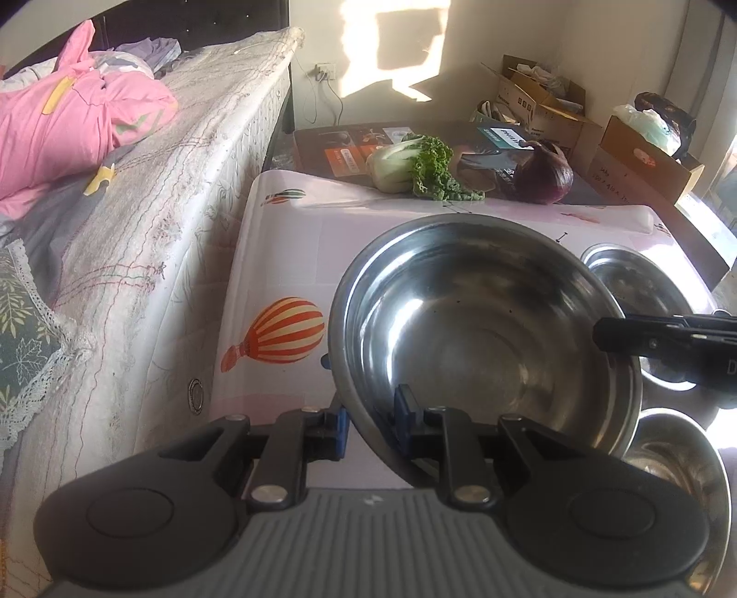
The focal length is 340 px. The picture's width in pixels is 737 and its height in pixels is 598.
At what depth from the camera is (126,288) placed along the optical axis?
22.2 cm

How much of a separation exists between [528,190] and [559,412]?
0.390 meters

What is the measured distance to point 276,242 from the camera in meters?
0.331

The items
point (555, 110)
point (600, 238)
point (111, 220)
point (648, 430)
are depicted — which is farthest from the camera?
point (555, 110)

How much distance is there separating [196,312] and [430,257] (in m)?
0.304

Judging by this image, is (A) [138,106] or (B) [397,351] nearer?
(B) [397,351]

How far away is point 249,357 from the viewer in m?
0.249

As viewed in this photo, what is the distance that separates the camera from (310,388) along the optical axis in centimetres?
23.4

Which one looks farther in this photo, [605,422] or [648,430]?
[648,430]

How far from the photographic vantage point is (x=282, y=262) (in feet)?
1.019

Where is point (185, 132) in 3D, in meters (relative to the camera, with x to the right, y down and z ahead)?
(-0.272, -0.269, 0.398)

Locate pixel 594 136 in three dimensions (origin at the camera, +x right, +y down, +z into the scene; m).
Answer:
(0.952, -0.766, 1.091)

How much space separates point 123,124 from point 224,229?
0.260m

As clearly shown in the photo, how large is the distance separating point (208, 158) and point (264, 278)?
22.4 cm

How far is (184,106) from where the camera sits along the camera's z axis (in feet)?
1.624

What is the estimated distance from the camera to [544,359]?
18.2 cm

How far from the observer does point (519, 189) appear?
0.458 m

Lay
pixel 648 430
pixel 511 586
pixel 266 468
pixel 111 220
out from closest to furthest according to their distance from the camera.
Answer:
pixel 511 586
pixel 266 468
pixel 648 430
pixel 111 220

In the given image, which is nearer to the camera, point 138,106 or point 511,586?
point 511,586

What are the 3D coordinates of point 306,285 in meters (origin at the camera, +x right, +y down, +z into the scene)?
(-0.056, -0.026, 0.292)

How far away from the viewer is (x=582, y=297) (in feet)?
0.582

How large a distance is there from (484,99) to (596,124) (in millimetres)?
609

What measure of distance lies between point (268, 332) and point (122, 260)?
146mm
